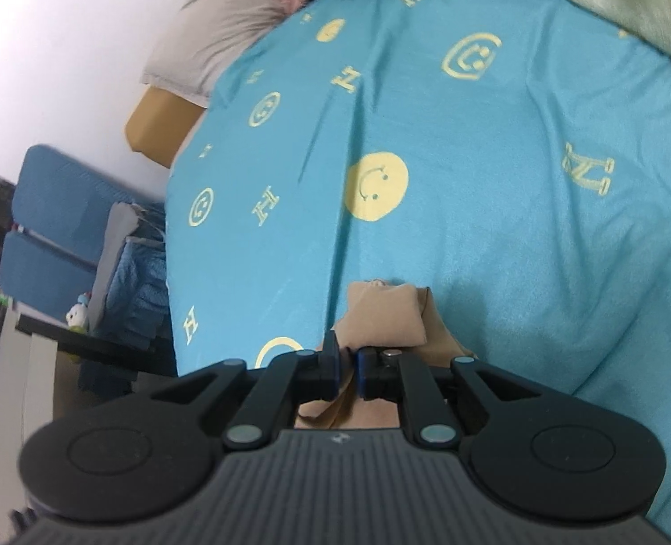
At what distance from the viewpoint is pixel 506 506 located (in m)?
0.037

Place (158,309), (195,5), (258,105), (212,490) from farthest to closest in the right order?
1. (158,309)
2. (195,5)
3. (258,105)
4. (212,490)

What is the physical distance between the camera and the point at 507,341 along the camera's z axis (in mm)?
173

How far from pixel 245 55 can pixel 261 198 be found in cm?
50.7

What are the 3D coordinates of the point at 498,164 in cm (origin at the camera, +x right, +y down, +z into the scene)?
(12.4, -8.1, 22.1)

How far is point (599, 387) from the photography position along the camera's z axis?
12.7cm

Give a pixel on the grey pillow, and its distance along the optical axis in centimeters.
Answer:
(212, 37), 66.3 centimeters

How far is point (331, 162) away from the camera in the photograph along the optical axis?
330 millimetres

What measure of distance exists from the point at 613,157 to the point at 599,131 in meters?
0.028

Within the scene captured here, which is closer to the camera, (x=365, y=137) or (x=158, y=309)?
(x=365, y=137)

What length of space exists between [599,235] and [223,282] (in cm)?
39.5

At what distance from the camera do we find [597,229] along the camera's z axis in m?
0.157

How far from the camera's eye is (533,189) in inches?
7.72

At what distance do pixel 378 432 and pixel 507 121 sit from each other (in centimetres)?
26.9

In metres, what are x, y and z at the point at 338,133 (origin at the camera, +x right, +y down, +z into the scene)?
(0.003, -0.153, 0.342)

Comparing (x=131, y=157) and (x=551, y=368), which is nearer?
(x=551, y=368)

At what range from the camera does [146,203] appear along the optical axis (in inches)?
41.95

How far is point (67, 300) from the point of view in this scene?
3.655ft
